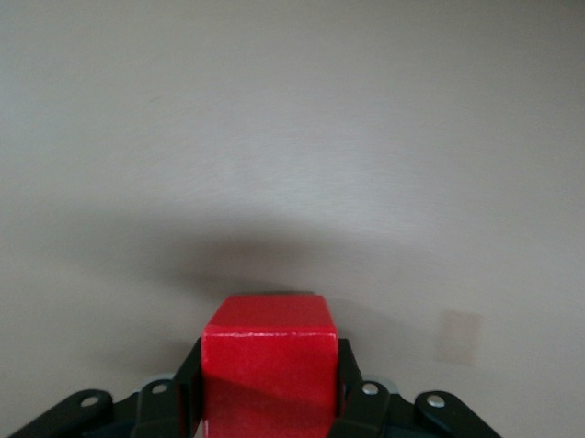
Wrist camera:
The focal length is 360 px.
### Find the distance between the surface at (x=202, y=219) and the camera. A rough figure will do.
19 cm

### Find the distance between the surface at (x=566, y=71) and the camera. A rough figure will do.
19 cm

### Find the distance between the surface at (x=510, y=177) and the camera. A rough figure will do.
19 cm

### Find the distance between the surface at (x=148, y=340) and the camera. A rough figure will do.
19 cm

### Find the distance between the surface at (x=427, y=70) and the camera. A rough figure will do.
19 cm

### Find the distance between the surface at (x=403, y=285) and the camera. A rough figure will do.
19 cm

